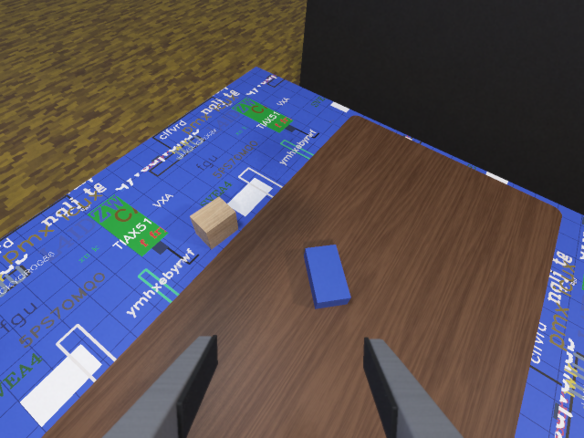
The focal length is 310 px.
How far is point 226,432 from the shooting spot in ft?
0.920

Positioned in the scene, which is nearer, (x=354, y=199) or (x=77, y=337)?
(x=77, y=337)

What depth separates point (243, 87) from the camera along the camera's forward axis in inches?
22.82

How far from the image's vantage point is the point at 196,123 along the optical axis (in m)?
0.514

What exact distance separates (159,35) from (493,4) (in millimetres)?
2550

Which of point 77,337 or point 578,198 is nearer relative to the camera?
point 77,337

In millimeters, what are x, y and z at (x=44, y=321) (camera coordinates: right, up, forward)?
(-261, -108, 325)

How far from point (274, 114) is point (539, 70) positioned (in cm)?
46.1

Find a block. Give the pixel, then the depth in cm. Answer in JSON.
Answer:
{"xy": [326, 276], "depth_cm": 35.0}

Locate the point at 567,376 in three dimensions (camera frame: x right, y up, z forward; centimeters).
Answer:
(29.2, -16.7, 32.7)

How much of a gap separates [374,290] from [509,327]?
15.6 centimetres

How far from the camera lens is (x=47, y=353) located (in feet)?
1.011

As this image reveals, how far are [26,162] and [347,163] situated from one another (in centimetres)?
183.4

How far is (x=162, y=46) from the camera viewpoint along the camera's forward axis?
229.6cm

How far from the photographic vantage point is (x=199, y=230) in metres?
0.370

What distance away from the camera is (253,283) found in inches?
14.27

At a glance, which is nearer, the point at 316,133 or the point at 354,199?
the point at 354,199

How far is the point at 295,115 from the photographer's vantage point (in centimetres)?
54.2
